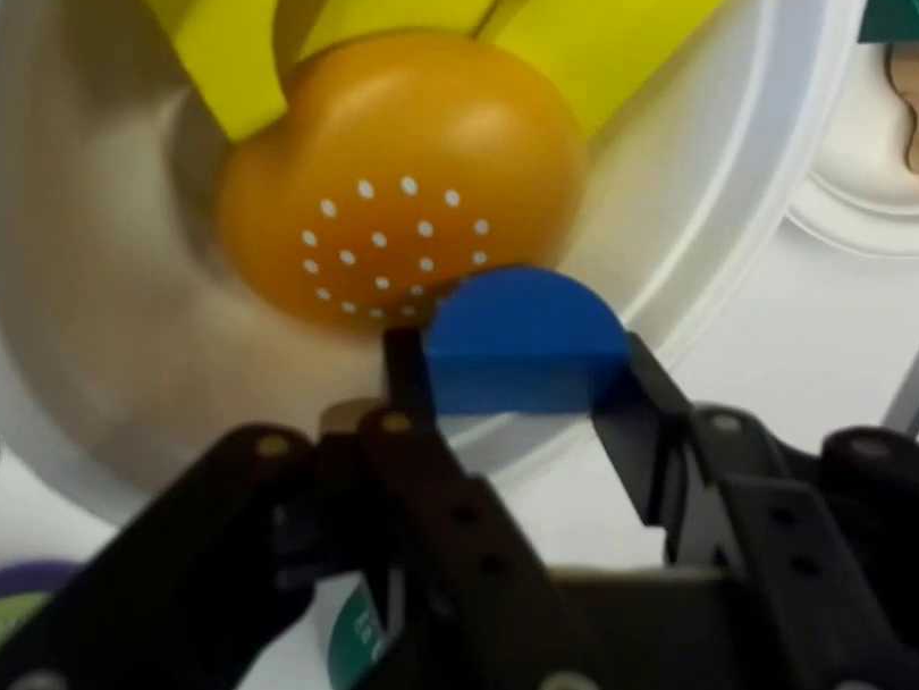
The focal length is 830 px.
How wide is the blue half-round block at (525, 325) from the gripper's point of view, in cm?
Approximately 3.7 cm.
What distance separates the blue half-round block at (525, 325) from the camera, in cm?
Approximately 15.1 cm.
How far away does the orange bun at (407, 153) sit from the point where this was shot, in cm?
Approximately 14.4 cm.
